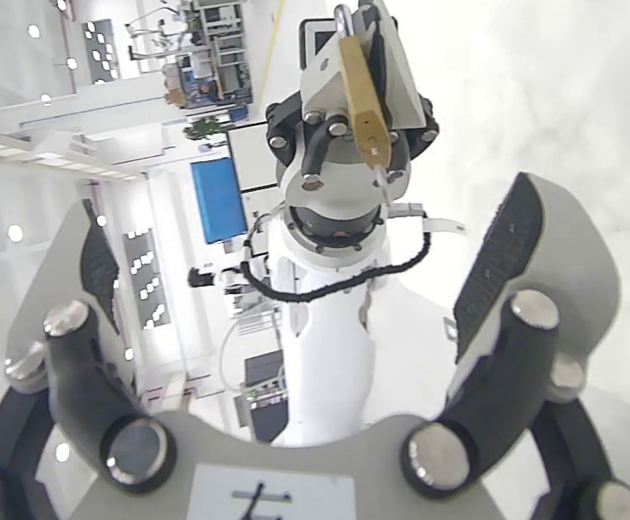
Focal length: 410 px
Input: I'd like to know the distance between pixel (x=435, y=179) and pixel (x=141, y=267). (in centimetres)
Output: Approximately 635.3 centimetres.
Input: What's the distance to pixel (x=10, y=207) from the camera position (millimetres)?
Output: The depth is 4260 millimetres.
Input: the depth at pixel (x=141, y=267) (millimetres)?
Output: Maybe 6229 millimetres.
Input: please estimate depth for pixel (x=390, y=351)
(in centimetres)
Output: Somewhere near 345.0 centimetres.
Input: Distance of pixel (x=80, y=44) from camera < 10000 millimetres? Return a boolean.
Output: true
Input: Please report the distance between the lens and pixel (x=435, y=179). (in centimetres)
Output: Pixel (x=435, y=179) sits about 49.8 centimetres away.
